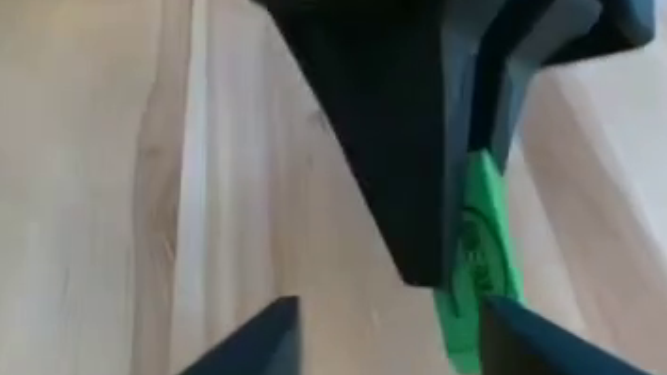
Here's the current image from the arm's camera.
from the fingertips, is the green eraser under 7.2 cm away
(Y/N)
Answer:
Y
